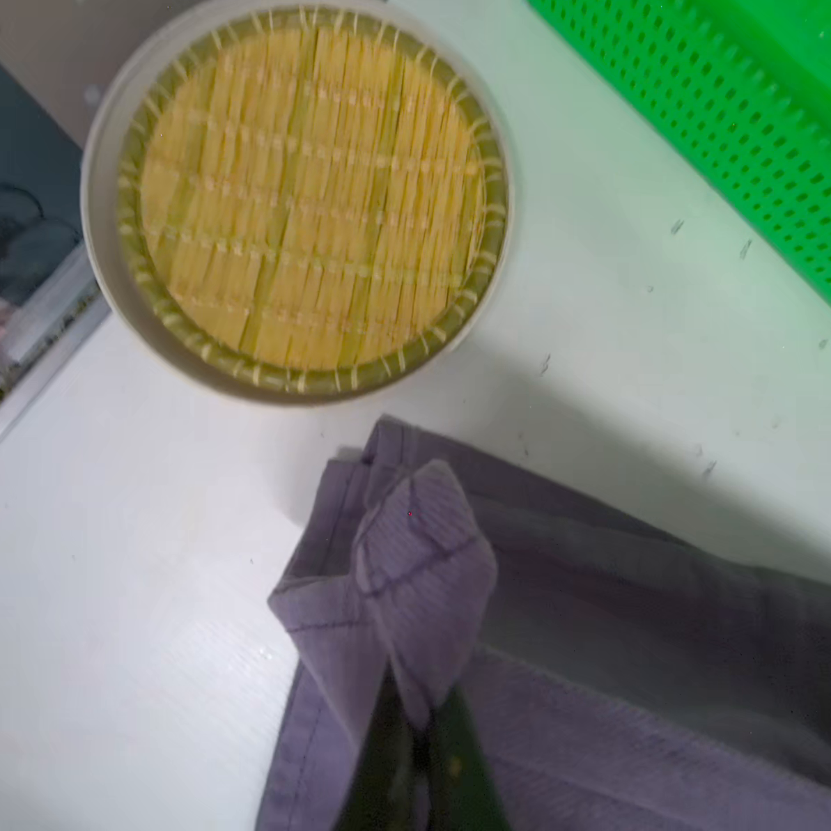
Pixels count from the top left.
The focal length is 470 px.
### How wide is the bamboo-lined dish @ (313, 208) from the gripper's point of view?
18.1 centimetres

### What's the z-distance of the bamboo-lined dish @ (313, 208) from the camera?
23.3 centimetres

